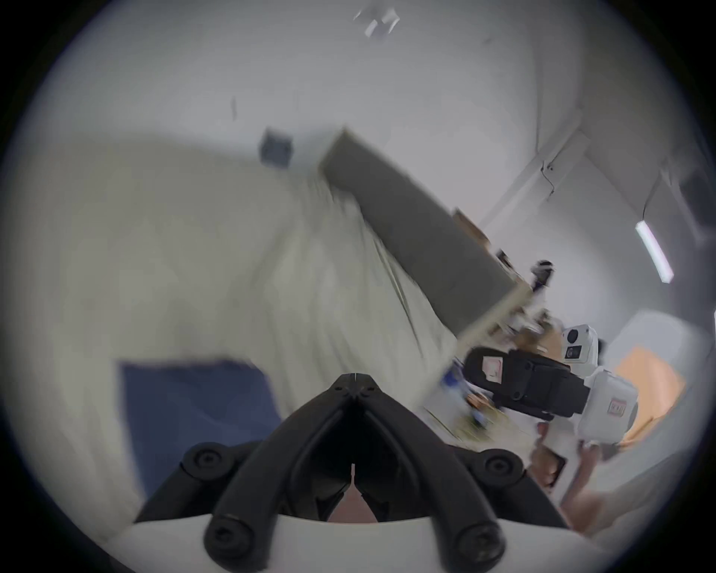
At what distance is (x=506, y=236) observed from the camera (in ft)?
15.345

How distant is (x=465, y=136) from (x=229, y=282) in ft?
7.842

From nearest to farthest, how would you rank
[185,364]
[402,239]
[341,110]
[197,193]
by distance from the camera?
[185,364]
[197,193]
[402,239]
[341,110]

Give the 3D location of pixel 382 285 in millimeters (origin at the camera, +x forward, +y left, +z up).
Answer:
(667, -76, 4)

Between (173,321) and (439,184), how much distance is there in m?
2.491

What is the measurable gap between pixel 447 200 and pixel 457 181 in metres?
0.292

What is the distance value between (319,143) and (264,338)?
1.182m

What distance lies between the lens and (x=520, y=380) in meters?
0.130

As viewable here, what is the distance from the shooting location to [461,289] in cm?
66.2

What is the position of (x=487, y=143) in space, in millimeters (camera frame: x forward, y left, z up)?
(1872, -1575, 1761)

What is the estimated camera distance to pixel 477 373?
15.7 cm

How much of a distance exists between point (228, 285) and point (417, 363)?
0.489 m

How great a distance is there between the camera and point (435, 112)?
123.1cm

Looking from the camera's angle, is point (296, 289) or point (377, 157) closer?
point (296, 289)

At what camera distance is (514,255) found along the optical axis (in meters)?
4.694

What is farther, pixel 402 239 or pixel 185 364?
pixel 402 239

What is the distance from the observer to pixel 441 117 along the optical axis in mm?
1298

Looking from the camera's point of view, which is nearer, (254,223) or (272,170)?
(254,223)

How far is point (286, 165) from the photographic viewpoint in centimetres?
105.5

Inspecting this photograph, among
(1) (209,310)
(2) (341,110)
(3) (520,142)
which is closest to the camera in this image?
(1) (209,310)

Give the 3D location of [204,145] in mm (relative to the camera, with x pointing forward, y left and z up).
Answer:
(672, 727, 673)

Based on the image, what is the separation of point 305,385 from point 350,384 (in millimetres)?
275

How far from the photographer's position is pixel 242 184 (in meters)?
0.616
